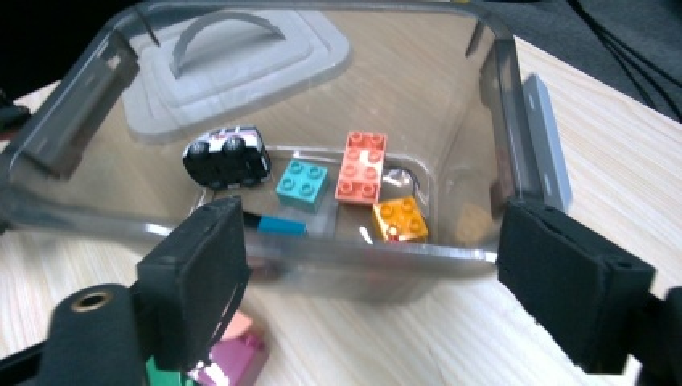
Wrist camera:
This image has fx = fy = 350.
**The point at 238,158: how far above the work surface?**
Its height is 0.040 meters.

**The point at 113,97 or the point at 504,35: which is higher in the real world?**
It's the point at 504,35.

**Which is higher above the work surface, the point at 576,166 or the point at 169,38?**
The point at 169,38 is higher.

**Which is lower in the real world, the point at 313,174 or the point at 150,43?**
It's the point at 313,174.

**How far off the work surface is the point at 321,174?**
It's 0.026 meters up.

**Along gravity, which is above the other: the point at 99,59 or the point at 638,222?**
The point at 99,59 is higher.

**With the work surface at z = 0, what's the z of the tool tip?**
The tips are 0.148 meters up.

